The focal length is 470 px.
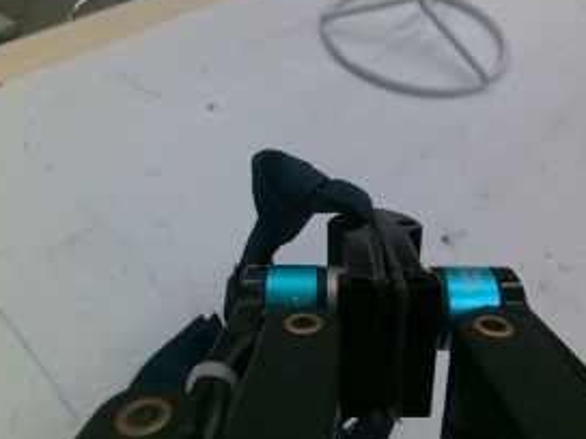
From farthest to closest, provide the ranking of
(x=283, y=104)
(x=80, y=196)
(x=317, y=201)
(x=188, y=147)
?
(x=283, y=104) > (x=188, y=147) > (x=80, y=196) > (x=317, y=201)

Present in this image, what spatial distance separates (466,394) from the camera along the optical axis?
67mm

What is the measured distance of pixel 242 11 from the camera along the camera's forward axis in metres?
0.346

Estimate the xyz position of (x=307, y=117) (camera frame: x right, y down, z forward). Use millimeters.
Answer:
(9, -61, 280)

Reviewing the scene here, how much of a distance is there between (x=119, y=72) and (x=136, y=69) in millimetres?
10

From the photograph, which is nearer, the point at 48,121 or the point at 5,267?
the point at 5,267

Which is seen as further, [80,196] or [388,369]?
[80,196]

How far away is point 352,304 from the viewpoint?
82 millimetres

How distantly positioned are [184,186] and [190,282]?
57mm

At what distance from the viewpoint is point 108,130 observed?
266 millimetres

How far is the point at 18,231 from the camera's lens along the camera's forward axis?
0.732ft

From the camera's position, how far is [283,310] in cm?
7.6

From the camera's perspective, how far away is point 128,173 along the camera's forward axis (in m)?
0.247

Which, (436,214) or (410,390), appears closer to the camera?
(410,390)

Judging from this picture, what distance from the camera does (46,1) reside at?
150.3 cm

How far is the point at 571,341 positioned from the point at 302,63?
227 millimetres

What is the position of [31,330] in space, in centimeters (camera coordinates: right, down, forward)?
(-10.5, 4.5, 19.4)

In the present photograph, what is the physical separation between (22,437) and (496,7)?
417 mm

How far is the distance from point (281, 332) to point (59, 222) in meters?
0.191

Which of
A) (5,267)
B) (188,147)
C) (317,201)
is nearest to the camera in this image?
(317,201)

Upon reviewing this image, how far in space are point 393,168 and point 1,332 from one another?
19.8 cm

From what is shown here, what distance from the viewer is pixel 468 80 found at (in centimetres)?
31.0

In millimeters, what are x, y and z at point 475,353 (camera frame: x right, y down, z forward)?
(26, 19, 64)
